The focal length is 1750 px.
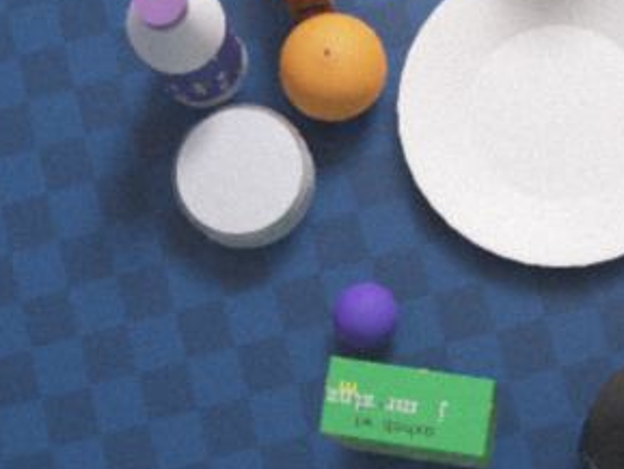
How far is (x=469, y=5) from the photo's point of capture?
3.539 feet

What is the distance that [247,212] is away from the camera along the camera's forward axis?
1.053m

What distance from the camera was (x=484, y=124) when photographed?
107.7 cm

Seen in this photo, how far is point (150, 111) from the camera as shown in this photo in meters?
1.108

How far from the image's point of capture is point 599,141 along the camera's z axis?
1066mm

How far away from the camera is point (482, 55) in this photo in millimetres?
1083
